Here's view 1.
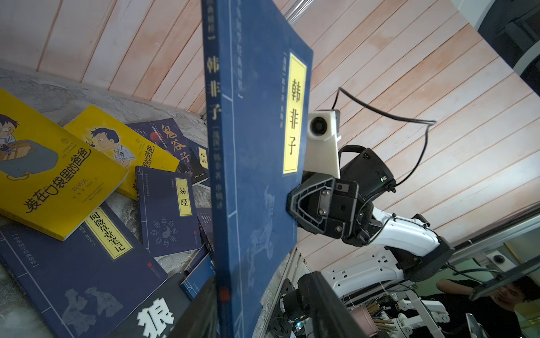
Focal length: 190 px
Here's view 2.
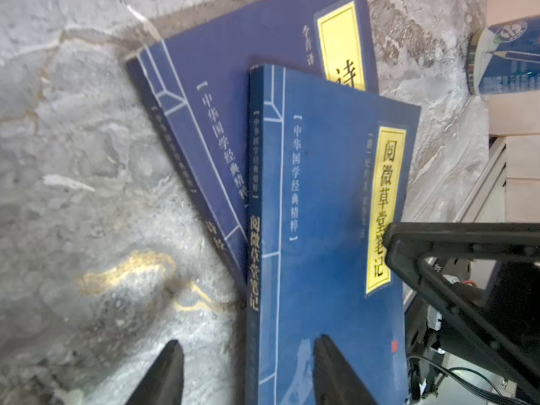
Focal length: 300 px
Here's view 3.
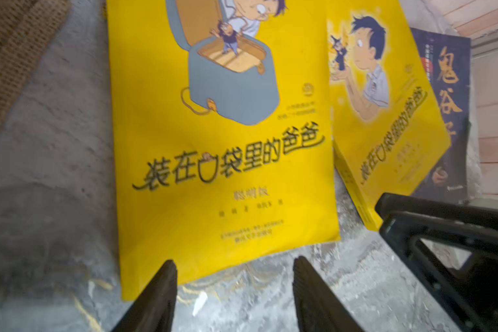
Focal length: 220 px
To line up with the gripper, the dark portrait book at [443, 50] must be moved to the left in this image.
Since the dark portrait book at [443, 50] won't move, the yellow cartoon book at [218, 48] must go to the right in the image to meet it.
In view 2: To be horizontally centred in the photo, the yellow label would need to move left.
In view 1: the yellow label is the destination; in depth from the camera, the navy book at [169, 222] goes closer
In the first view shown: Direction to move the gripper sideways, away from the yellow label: left.
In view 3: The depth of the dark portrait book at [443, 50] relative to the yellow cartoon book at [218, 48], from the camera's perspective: farther.
